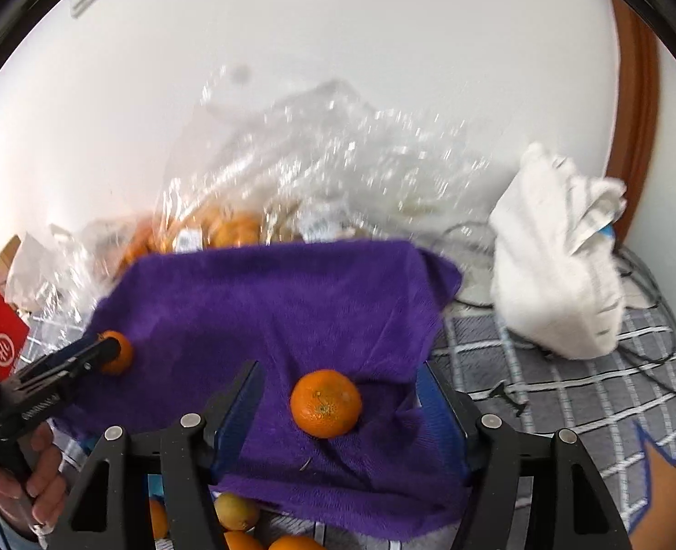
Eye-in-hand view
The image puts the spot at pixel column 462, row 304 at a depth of 22.8 cm.
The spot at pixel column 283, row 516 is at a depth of 11.8 cm.
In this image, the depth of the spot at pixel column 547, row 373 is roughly 16.0 cm.
